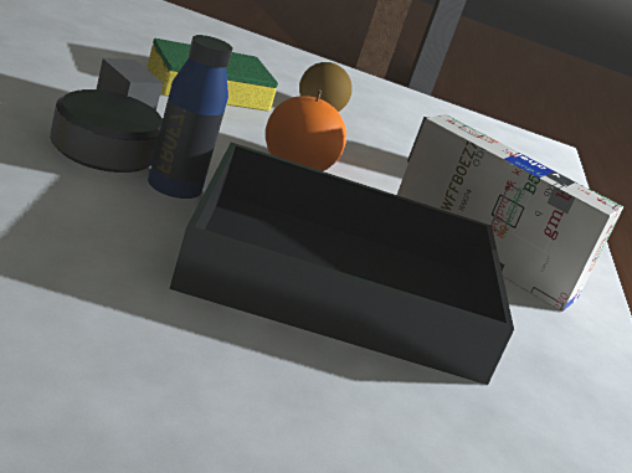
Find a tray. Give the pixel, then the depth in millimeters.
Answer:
(353,246), 687 millimeters

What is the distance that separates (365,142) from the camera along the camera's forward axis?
0.909m

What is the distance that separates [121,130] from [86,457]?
12.07 inches

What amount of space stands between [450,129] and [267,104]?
23.7cm

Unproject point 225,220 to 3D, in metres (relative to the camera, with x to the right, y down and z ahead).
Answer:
(-0.068, -0.012, 0.661)

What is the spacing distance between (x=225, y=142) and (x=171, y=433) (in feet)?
1.284

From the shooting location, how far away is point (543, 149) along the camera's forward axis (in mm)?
1080

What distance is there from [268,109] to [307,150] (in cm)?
16.6

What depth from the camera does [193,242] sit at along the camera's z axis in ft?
1.801

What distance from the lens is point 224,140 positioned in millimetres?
799

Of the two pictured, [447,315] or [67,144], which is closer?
[447,315]

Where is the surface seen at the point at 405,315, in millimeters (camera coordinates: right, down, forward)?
(57, 51, 559)

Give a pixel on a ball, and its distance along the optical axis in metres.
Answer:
(327, 82), 0.902 metres

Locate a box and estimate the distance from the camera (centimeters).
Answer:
(515, 204), 70.4 centimeters

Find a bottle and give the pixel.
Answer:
(191, 119)

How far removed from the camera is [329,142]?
75.1 cm

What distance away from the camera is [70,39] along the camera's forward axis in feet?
2.982

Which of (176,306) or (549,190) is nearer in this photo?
(176,306)

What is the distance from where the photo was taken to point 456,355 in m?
0.569

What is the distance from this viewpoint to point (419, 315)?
0.558 metres
